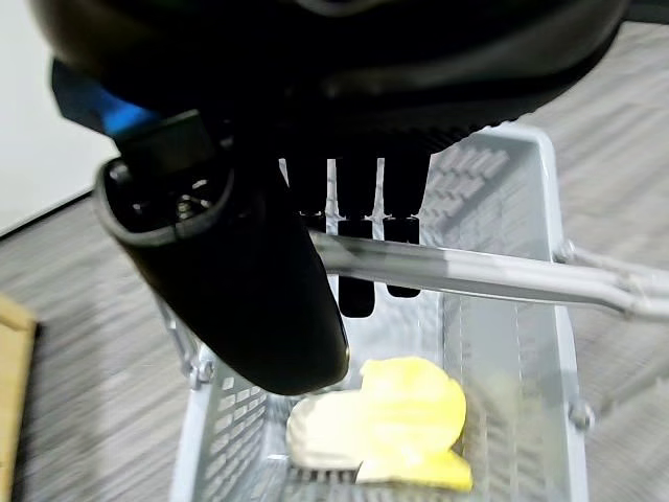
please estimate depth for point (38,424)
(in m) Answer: ~0.806 metres
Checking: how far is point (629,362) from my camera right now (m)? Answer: ~0.608 metres
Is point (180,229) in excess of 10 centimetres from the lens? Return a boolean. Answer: False
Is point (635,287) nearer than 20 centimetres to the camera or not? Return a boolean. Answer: True
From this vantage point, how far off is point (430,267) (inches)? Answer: ~4.0 inches
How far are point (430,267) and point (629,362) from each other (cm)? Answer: ~76.9 centimetres
